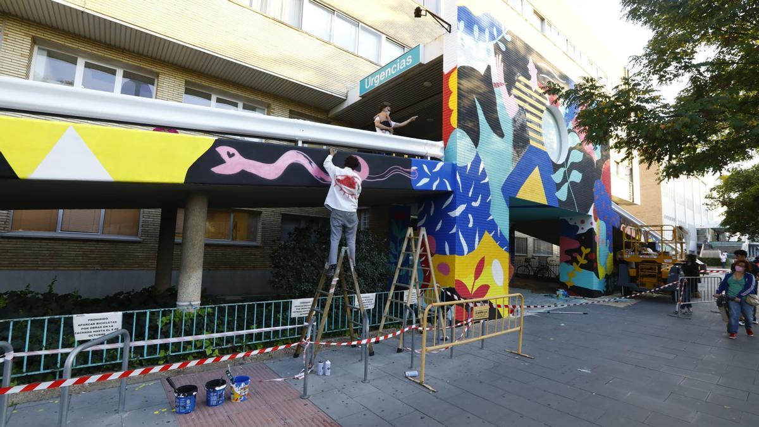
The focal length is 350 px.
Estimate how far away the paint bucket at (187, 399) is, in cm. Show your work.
Edges: (186, 384), (186, 414)
Physical size ≈ 33.9 cm
Size in pixels = 414 - 384 = 30 px
Depth = focal length * physical size / size in pixels = 350 * 33.9 / 30 = 395.5 cm
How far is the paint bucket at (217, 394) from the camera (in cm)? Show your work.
Edges: (215, 378), (215, 406)
Physical size ≈ 33.8 cm
Size in pixels = 406 - 378 = 28 px
Depth = focal length * physical size / size in pixels = 350 * 33.8 / 28 = 422.5 cm
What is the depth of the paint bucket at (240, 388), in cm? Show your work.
Edges: (240, 375), (240, 402)
Physical size ≈ 34.1 cm
Size in pixels = 402 - 375 = 27 px
Depth = focal length * physical size / size in pixels = 350 * 34.1 / 27 = 442.0 cm
